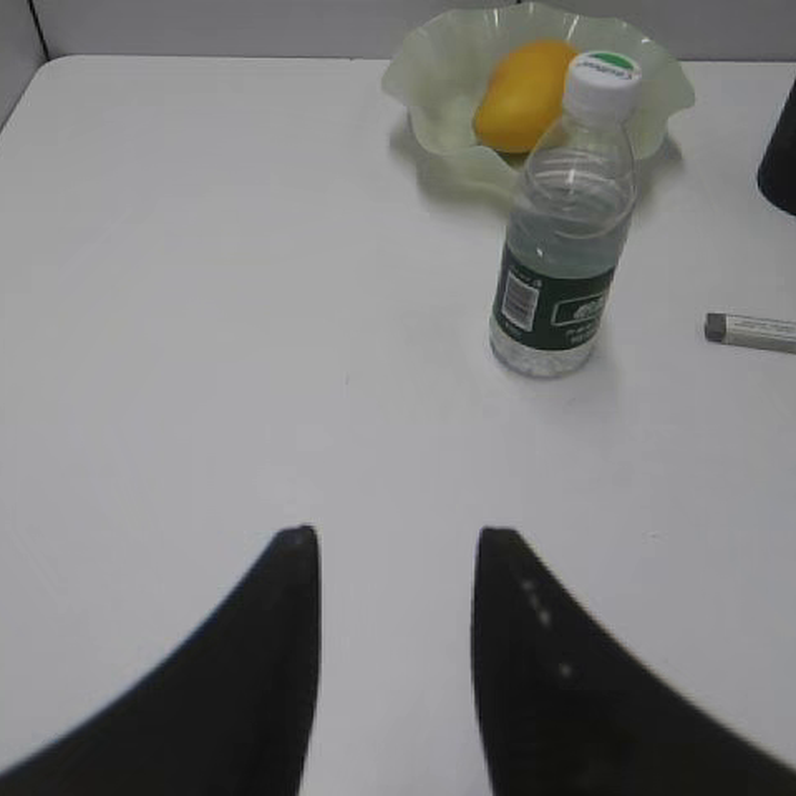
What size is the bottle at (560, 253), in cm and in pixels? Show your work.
Real size ≈ 17.1 cm
Edges: (529, 375), (613, 54)
Apparent size = √((613 - 529)² + (375 - 54)²) = 332 px
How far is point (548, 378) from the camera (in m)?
0.455
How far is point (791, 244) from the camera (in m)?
0.530
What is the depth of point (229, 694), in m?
0.076
